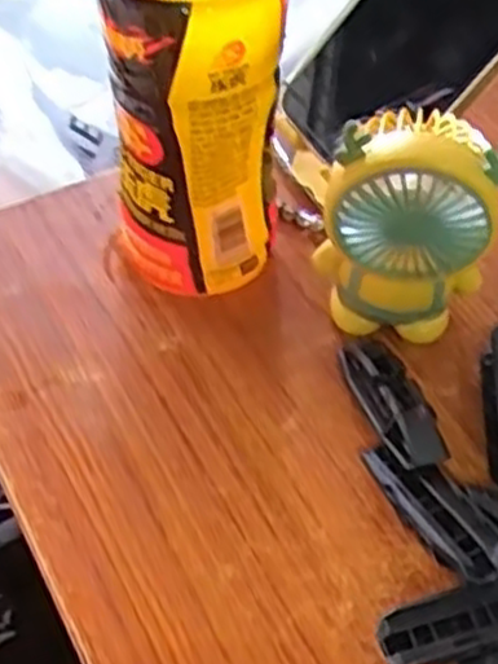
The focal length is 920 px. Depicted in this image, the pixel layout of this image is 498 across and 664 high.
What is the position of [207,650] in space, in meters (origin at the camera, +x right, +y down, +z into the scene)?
(-0.015, 0.113, 0.326)

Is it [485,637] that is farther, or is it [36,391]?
[36,391]

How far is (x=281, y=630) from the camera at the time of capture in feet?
1.080

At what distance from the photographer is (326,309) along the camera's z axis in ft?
1.379

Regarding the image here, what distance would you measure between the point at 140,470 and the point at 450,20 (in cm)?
23.2

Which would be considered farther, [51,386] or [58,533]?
[51,386]

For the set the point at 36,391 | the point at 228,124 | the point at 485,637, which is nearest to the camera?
the point at 485,637

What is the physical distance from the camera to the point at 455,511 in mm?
333

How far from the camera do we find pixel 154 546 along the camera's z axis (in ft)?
1.135

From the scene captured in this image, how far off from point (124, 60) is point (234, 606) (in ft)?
0.662

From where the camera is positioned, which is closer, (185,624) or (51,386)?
(185,624)

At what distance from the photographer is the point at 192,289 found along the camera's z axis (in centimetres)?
41.8

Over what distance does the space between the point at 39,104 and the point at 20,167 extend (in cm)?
16.2

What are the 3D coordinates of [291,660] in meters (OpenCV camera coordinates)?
(0.015, 0.116, 0.323)

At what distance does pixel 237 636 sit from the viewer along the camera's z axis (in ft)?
1.077

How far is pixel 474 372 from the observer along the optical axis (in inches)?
15.86

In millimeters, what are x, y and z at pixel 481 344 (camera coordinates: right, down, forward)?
(106, 6, 411)

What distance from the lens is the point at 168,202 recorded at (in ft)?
1.264

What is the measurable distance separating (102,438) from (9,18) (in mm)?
473

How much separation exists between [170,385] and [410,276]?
0.370ft

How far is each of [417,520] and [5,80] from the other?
48.6cm

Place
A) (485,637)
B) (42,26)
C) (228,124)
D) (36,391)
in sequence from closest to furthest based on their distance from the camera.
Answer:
(485,637) → (228,124) → (36,391) → (42,26)

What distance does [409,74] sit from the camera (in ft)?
1.342
